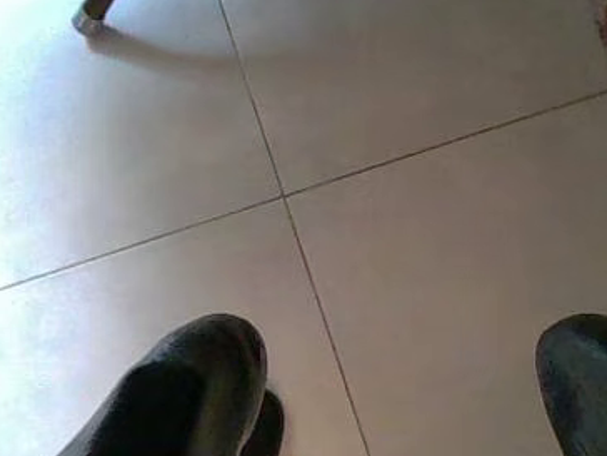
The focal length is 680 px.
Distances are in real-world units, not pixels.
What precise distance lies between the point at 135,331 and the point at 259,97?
0.258 metres

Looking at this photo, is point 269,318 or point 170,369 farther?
point 269,318

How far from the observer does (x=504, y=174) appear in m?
0.663

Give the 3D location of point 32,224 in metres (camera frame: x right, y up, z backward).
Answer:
(-0.263, 0.002, -0.669)

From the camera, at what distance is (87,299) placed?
65.8 cm

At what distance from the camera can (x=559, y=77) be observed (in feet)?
2.217

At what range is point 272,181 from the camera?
66.6 centimetres

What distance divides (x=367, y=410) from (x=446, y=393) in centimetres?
7.9

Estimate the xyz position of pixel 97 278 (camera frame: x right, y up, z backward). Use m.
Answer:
(-0.199, -0.050, -0.660)

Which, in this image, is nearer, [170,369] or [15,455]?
[170,369]

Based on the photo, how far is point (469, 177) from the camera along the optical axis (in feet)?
2.175

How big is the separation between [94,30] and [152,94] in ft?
0.276

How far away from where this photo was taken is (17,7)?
693 mm

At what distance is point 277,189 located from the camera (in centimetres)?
66.6

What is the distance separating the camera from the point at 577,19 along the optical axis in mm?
684

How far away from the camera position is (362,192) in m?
0.663

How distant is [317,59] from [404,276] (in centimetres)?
23.1

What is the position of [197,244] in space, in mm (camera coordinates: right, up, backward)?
(-103, -17, -661)

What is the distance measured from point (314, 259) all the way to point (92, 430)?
23.25 inches

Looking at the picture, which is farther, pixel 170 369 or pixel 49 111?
pixel 49 111

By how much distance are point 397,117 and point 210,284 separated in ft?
0.811
